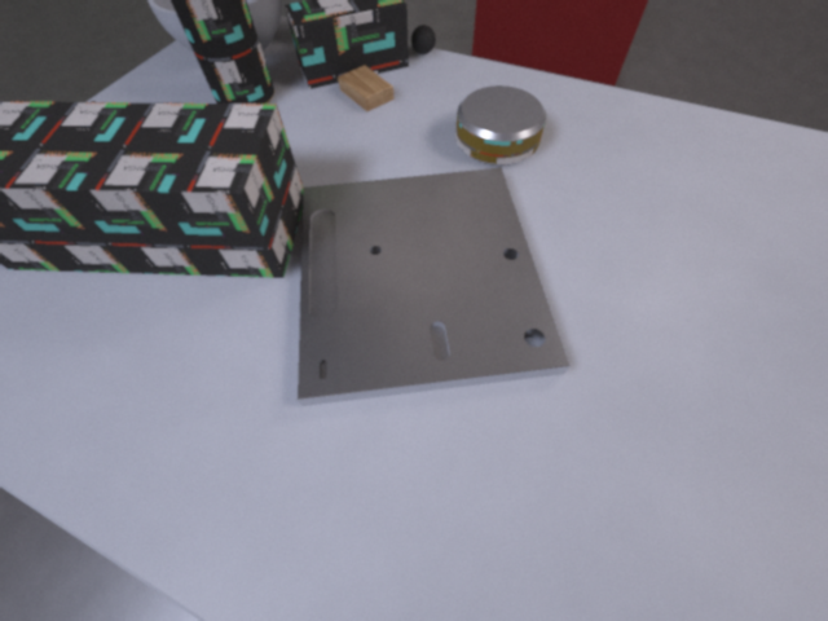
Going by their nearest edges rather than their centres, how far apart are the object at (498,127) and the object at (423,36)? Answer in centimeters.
~13.1cm
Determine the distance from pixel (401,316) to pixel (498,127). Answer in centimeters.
~20.8cm
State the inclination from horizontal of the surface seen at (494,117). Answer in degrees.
~0 deg
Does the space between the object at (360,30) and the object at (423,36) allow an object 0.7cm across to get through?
yes
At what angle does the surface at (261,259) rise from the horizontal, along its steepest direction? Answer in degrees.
~90 deg
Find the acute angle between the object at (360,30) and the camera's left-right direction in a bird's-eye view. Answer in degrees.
~21 deg
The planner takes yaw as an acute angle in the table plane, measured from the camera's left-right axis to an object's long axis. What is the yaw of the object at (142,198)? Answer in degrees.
~3 deg
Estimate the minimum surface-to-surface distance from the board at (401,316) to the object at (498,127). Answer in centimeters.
~1.5cm
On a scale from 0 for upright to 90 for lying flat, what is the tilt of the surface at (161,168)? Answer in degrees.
~90 deg
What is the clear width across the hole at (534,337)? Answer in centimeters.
~1.5cm
